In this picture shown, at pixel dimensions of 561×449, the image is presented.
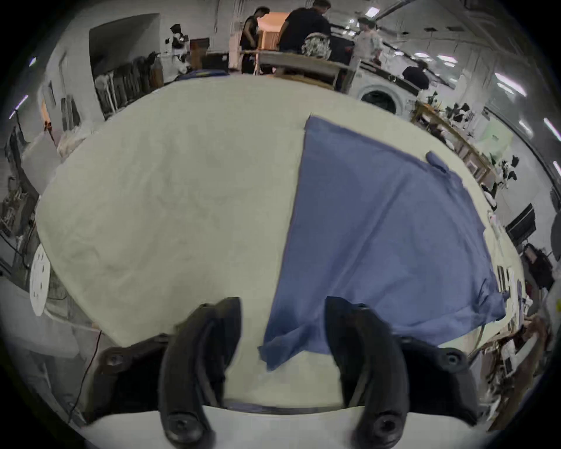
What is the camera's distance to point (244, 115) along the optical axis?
32.8cm

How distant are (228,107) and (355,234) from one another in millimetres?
416

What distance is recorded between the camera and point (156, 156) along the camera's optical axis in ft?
0.736

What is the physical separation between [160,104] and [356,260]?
0.679 metres

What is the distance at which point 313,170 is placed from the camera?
257 millimetres

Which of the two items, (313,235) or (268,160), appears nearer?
(313,235)

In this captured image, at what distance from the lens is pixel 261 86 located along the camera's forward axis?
0.518 meters

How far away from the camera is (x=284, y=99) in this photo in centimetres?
43.3

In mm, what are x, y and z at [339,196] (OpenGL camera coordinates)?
(89, 42, -238)

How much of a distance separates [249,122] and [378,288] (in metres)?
0.383

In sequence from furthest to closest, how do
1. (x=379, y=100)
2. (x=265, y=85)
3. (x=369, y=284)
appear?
(x=379, y=100), (x=265, y=85), (x=369, y=284)

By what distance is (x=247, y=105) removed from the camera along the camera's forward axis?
0.366 m

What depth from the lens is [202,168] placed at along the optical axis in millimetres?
222

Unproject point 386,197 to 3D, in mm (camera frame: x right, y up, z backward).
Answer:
(188, 48, -254)

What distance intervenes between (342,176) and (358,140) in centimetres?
16.7

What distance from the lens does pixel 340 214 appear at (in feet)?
0.732

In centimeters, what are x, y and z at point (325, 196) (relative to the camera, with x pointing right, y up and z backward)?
(6.5, 4.1, -23.4)

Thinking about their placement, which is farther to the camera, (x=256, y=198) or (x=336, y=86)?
(x=336, y=86)

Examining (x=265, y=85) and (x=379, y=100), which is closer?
(x=265, y=85)

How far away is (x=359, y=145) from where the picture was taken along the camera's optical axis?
0.330 m

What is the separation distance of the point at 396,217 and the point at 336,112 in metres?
0.411

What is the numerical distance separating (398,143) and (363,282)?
499mm

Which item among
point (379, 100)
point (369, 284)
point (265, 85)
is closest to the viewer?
point (369, 284)
